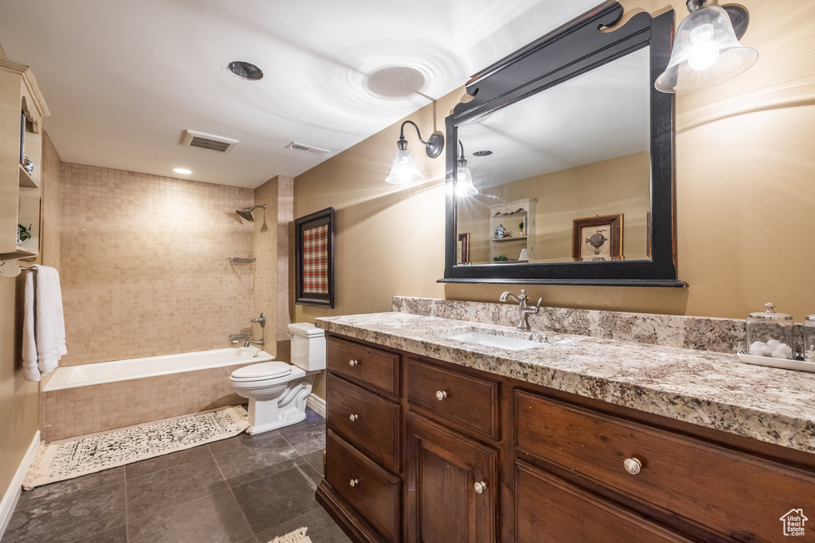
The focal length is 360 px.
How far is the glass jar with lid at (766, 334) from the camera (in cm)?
96.4
